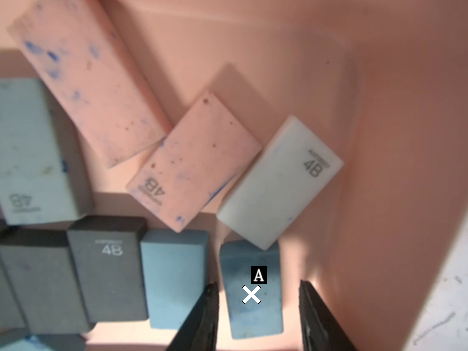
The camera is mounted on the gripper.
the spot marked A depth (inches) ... 3.6
